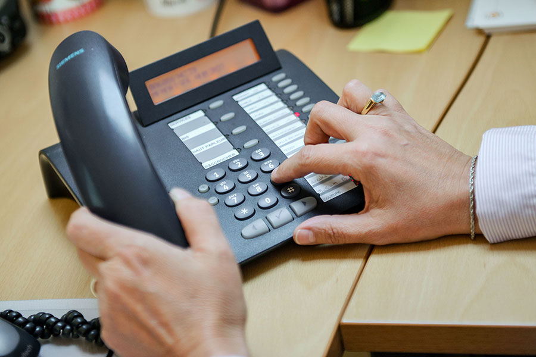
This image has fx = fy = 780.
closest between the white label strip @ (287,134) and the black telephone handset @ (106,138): The black telephone handset.
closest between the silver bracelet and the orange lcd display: The silver bracelet.
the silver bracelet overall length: 6 cm.
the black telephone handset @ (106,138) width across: 5 cm.
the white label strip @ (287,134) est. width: 3 cm.
